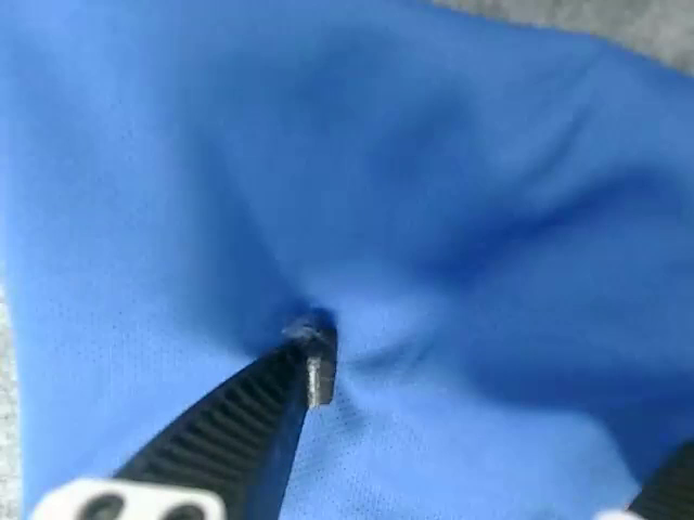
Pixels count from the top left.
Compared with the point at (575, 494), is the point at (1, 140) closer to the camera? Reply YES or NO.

YES.

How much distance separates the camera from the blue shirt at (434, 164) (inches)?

4.4 inches.

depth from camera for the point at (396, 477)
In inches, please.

5.6 inches.

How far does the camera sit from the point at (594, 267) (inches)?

4.5 inches.

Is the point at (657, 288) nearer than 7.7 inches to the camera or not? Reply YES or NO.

YES.

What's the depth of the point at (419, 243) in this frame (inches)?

4.7 inches.

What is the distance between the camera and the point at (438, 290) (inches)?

4.8 inches.

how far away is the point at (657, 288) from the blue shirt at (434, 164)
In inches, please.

2.4 inches.

